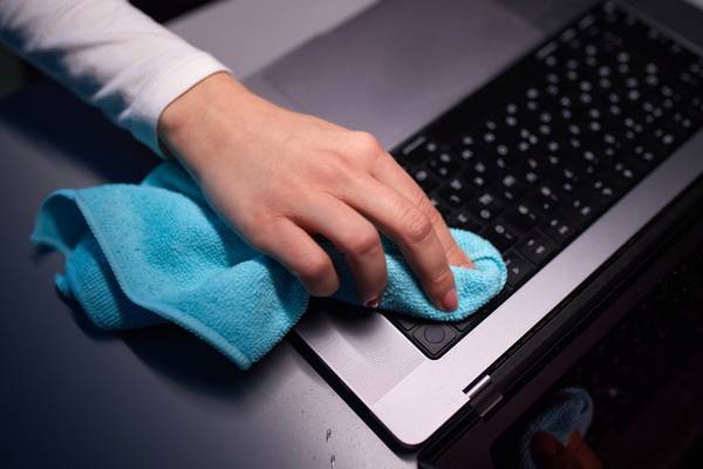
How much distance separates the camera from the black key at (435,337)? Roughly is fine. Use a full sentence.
Relative to the camera, the black key at (435,337) sits at a depth of 0.48 m.
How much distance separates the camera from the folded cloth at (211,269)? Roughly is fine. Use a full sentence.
Relative to the camera, the folded cloth at (211,269) sits at a depth of 0.48 m.
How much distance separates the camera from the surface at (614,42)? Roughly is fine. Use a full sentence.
Relative to the camera, the surface at (614,42) sits at a depth of 0.59 m.
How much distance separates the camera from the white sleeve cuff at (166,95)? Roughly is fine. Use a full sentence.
Relative to the camera, the white sleeve cuff at (166,95) sits at a depth of 0.51 m.
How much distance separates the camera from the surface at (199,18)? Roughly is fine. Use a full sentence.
Relative to the camera, the surface at (199,18) sits at a depth of 0.60 m.
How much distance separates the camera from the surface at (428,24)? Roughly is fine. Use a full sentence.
Relative to the camera, the surface at (428,24) sits at a depth of 0.60 m.
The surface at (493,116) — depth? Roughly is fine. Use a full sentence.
The surface at (493,116) is at a depth of 0.56 m.
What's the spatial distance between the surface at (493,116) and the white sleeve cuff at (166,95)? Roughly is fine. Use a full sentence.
distance from the surface at (493,116) to the white sleeve cuff at (166,95) is roughly 0.19 m
